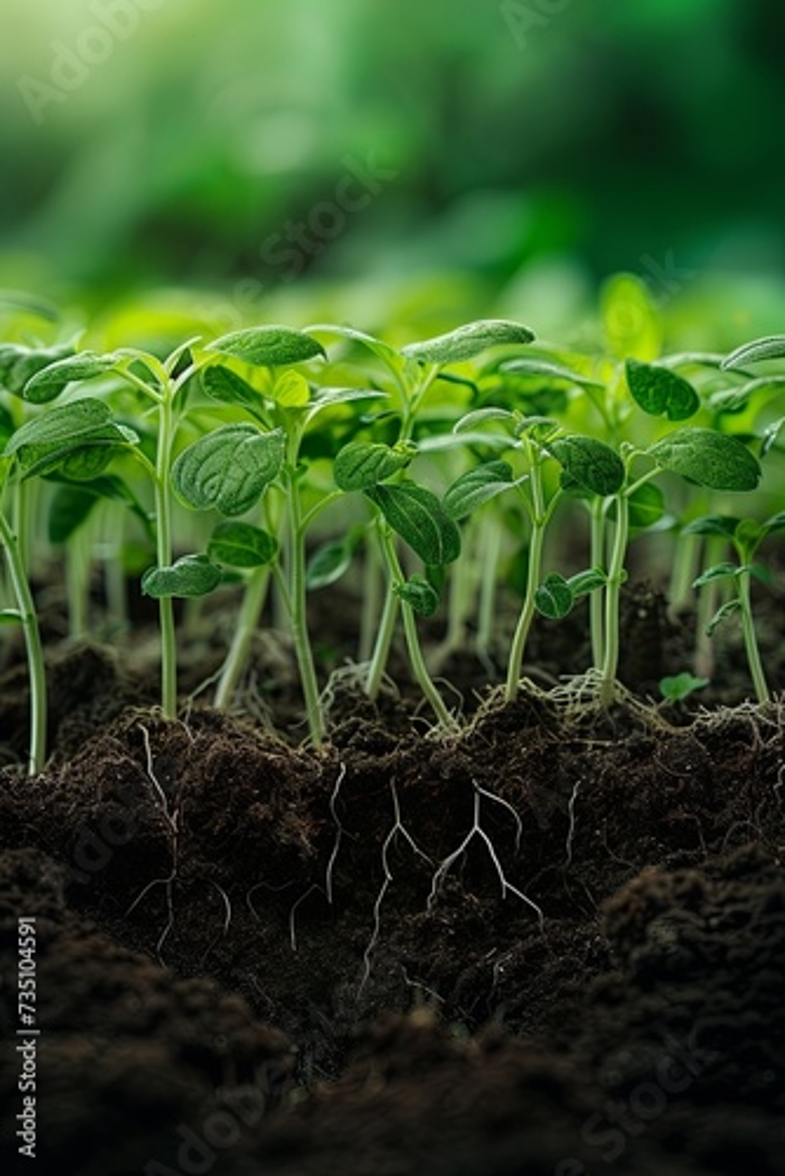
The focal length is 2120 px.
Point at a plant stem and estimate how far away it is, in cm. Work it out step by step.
Location: (165, 553)
Edges: (163, 386), (168, 718)
Apparent span = sqrt((168 - 163)**2 + (718 - 386)**2) = 332 px
Actual span ~ 7.1 cm
Distance from the camera = focal length * actual span / apparent span = 2120 * 7.1 / 332 = 45.3 cm
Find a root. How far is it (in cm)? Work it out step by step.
Location: (172, 840)
Edges: (142, 725), (163, 965)
Apparent span = sqrt((163 - 142)**2 + (965 - 725)**2) = 241 px
Actual span ~ 4.9 cm
Distance from the camera = focal length * actual span / apparent span = 2120 * 4.9 / 241 = 43.1 cm
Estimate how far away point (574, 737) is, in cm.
46.0
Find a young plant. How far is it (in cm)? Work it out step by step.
Location: (255, 473)
Edges: (255, 328), (316, 746)
Apparent span = sqrt((316 - 255)**2 + (746 - 328)**2) = 422 px
Actual span ~ 8.7 cm
Distance from the camera = focal length * actual span / apparent span = 2120 * 8.7 / 422 = 43.7 cm
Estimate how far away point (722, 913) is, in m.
0.384
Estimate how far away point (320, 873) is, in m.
0.440
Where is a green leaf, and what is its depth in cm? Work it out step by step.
Location: (468, 342)
Edges: (403, 353), (527, 328)
Apparent span = sqrt((527 - 403)**2 + (353 - 328)**2) = 126 px
Actual span ~ 2.6 cm
Distance from the camera = focal length * actual span / apparent span = 2120 * 2.6 / 126 = 43.7 cm
